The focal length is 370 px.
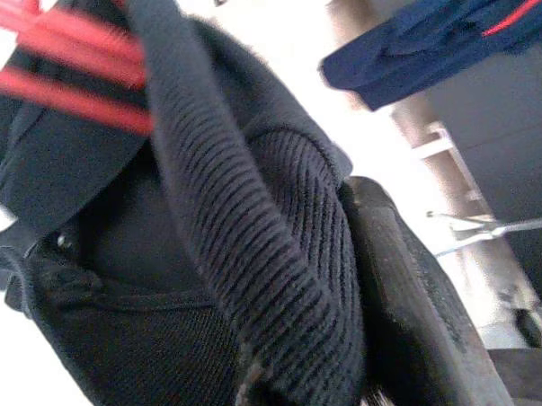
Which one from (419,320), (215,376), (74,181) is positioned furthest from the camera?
(74,181)

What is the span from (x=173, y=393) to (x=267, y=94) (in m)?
0.067

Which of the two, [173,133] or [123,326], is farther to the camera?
[123,326]

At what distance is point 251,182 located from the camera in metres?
0.056

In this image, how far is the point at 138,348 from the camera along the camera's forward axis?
8.8 cm

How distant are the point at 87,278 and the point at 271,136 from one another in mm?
81

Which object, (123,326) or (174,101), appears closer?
(174,101)

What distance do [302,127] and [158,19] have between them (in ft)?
0.113

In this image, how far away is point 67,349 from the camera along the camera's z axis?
91 millimetres

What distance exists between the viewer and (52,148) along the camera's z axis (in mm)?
119

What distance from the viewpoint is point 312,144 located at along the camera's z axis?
0.069 m

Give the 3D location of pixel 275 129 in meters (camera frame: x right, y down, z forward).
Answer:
(0.001, -0.014, 0.070)

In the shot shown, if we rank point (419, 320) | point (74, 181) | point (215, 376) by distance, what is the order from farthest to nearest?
point (74, 181) → point (215, 376) → point (419, 320)

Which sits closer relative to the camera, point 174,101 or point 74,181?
point 174,101

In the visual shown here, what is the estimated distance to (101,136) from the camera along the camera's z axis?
0.113 metres

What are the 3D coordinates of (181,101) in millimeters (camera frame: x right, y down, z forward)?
(-15, -17, 61)

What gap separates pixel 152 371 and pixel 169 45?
6.9 centimetres

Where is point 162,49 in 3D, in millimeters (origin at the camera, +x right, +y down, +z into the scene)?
(-20, -28, 66)

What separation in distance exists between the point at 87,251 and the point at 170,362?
5.8 cm

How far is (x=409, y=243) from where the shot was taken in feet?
0.207

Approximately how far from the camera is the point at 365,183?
0.244 feet

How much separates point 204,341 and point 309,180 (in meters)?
0.045

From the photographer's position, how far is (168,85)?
0.063m
